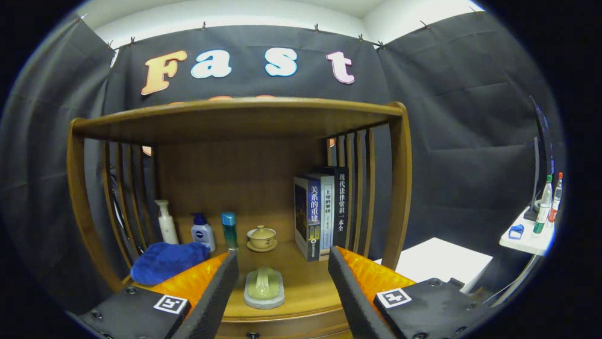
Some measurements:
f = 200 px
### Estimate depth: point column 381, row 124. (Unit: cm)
36.6cm.

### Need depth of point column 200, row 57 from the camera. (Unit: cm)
84.1cm.

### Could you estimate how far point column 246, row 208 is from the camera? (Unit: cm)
59.1cm.

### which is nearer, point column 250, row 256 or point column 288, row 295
Point column 288, row 295.

